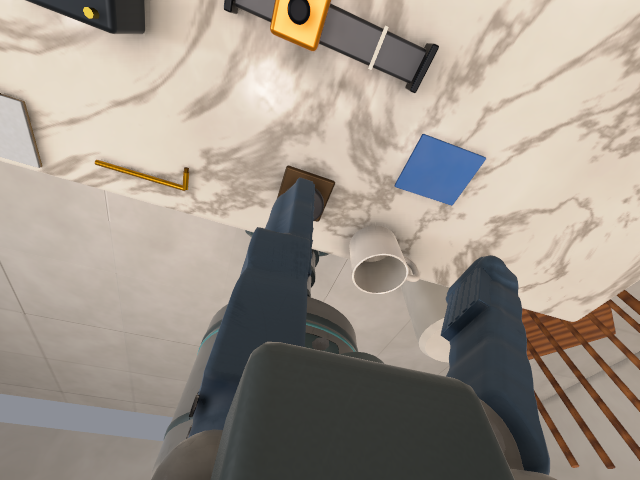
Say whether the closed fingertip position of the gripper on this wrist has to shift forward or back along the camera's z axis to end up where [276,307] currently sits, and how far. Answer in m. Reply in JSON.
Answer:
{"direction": "back", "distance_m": 0.081}

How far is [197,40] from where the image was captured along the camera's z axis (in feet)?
0.98

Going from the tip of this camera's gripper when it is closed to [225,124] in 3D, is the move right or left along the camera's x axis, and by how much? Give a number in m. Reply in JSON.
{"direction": "left", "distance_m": 0.116}

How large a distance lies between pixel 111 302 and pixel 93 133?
5.782 ft

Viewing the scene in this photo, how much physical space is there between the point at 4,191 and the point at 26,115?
4.586ft

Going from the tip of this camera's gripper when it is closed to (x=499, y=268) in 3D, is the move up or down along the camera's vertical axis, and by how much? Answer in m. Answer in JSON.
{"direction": "down", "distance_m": 0.032}

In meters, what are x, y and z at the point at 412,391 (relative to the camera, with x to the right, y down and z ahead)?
(0.011, 0.018, 0.033)

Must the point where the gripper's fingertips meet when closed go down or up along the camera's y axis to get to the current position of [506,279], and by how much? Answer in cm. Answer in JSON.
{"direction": "down", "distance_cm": 3.7}

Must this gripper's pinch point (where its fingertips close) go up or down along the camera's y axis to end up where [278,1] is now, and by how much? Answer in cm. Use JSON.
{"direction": "up", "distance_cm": 19.6}

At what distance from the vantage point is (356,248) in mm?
419

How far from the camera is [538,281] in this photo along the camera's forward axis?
20.50 inches

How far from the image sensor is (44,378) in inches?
90.73

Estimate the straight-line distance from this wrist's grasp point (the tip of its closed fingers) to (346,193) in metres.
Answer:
0.27

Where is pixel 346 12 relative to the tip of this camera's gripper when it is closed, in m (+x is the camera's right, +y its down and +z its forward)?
(0.034, -0.212, 0.123)

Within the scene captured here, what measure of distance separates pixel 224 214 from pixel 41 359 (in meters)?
2.81

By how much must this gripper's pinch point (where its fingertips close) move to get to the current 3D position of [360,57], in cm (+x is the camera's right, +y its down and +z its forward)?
(5.1, -18.1, 14.5)

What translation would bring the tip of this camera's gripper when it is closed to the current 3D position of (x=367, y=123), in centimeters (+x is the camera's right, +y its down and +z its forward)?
(6.8, -13.3, 20.0)

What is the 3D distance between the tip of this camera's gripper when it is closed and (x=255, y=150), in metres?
0.26

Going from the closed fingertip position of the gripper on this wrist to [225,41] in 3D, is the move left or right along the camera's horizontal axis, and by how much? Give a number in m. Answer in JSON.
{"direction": "left", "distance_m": 0.098}

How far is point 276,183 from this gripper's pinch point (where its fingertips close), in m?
0.27
